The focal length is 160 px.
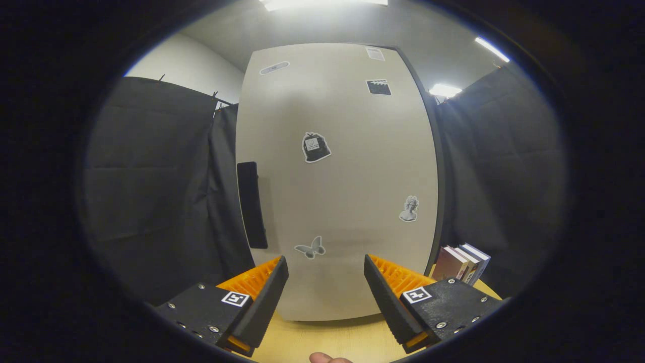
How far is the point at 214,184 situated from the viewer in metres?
0.84

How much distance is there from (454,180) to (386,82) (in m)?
0.92

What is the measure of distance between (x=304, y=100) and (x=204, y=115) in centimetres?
107.6

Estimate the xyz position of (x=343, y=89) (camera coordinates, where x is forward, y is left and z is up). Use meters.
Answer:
(0.211, -0.024, 0.173)

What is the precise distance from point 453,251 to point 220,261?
117.5cm

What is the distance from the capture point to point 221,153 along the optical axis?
2.887ft

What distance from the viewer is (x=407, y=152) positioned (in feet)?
0.70

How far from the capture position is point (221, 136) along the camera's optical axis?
2.958 ft

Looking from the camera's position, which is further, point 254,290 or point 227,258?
point 227,258

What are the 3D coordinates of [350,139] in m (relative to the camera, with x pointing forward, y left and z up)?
(0.216, -0.031, 0.076)

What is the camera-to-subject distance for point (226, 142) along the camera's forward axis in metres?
0.92

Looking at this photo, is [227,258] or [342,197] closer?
[342,197]

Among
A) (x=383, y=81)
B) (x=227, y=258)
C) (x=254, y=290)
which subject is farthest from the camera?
(x=227, y=258)

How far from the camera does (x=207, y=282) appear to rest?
60.2 cm

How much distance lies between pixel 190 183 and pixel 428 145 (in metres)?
1.04

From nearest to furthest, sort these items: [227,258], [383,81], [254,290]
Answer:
[254,290], [383,81], [227,258]

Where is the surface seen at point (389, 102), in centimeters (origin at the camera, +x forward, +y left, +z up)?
(20.9, -9.5, 15.1)

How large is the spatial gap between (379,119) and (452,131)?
3.277ft

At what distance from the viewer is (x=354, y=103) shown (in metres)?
0.21

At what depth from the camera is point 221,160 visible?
86.8 cm

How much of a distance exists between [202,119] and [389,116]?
1.16m

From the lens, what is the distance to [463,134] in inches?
28.28

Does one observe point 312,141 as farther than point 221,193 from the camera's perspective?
No
